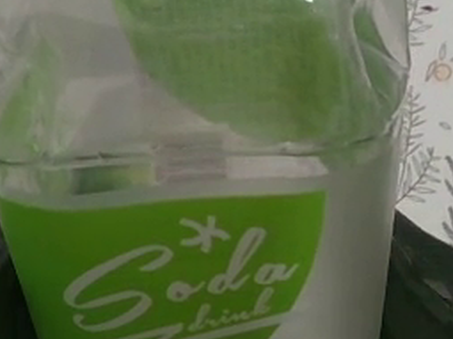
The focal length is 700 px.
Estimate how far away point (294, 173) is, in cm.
7.6
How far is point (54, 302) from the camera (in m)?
0.088
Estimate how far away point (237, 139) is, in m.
0.076
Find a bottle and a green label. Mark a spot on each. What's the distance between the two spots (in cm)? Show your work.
Bottle: pixel (169, 18), depth ≈ 7.8 cm
Green label: pixel (166, 293), depth ≈ 8.3 cm
Offset in the image plane ≈ 3.2 cm
Depth offset = 8.3 - 7.8 = 0.5 cm
Distance = √(offset in the image plane² + depth offset²) = √(3.2² + 0.5²) = 3.2 cm
